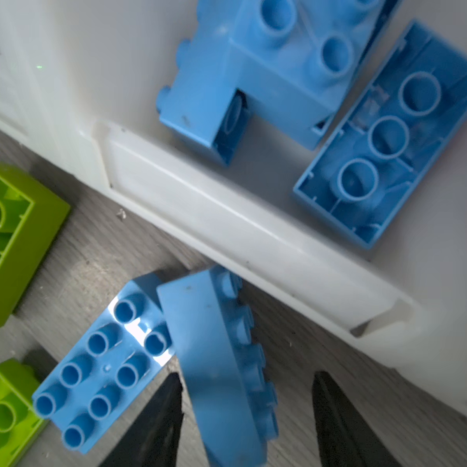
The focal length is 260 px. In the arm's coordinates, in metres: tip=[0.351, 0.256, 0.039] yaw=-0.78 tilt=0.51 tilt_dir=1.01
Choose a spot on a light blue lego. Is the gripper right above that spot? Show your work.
Light blue lego: pixel (427, 86)
Spot straight below the gripper: (247, 384)
Error right in the image ~ 0.059 m
Error up in the image ~ 0.095 m
Image right, in the arm's axes = (cos(yaw), sin(yaw)) = (cos(-0.78), sin(-0.78)) = (0.711, -0.703)
Image up, in the arm's axes = (-sin(yaw), cos(yaw)) = (0.703, 0.711)
Move = error right * image right + error up * image up = 0.059 * (0.711, -0.703) + 0.095 * (0.703, 0.711) = (0.109, 0.026) m
Target = tip + move = (0.351, 0.256) + (0.109, 0.026) = (0.460, 0.282) m
Length of the move = sqrt(0.109**2 + 0.026**2) = 0.112 m
Lined up (within 0.02 m)? 0.112 >= 0.02, so no
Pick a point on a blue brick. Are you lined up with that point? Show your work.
Blue brick: pixel (209, 323)
Spot straight below the gripper: (247, 384)
Error right in the image ~ -0.012 m
Error up in the image ~ 0.022 m
Image right, in the arm's axes = (cos(yaw), sin(yaw)) = (cos(-0.78), sin(-0.78)) = (0.711, -0.703)
Image up, in the arm's axes = (-sin(yaw), cos(yaw)) = (0.703, 0.711)
Move = error right * image right + error up * image up = -0.012 * (0.711, -0.703) + 0.022 * (0.703, 0.711) = (0.007, 0.024) m
Target = tip + move = (0.351, 0.256) + (0.007, 0.024) = (0.358, 0.280) m
Length of the move = sqrt(0.007**2 + 0.024**2) = 0.025 m
Lined up (within 0.02 m)? 0.025 >= 0.02, so no
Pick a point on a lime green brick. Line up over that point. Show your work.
Lime green brick: pixel (2, 218)
Spot straight below the gripper: (247, 384)
Error right in the image ~ -0.098 m
Error up in the image ~ 0.056 m
Image right, in the arm's axes = (cos(yaw), sin(yaw)) = (cos(-0.78), sin(-0.78)) = (0.711, -0.703)
Image up, in the arm's axes = (-sin(yaw), cos(yaw)) = (0.703, 0.711)
Move = error right * image right + error up * image up = -0.098 * (0.711, -0.703) + 0.056 * (0.703, 0.711) = (-0.030, 0.109) m
Target = tip + move = (0.351, 0.256) + (-0.030, 0.109) = (0.321, 0.365) m
Length of the move = sqrt((-0.030)**2 + 0.109**2) = 0.113 m
Already lined up (within 0.02 m)? 0.113 >= 0.02, so no
